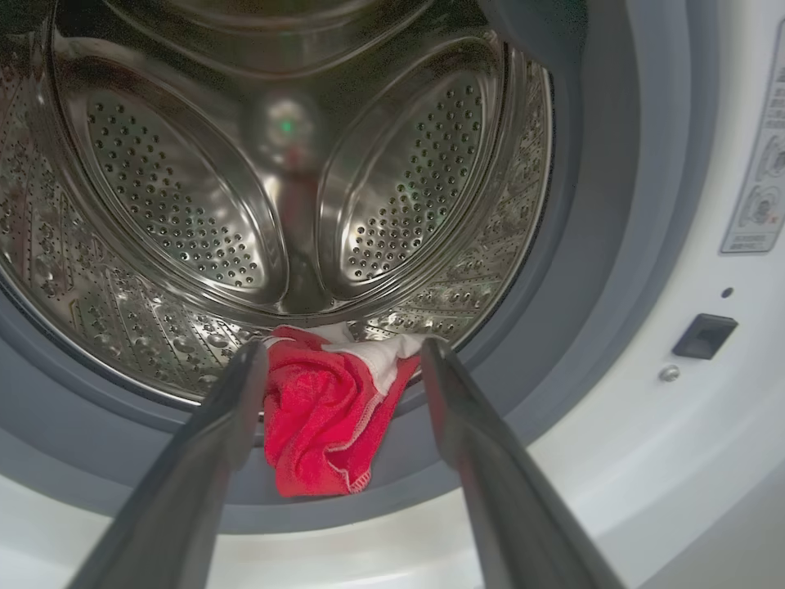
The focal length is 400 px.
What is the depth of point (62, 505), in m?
0.19
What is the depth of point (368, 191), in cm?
46.0
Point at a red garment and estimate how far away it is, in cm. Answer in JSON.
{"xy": [318, 426], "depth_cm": 21.0}
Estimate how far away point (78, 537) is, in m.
0.21
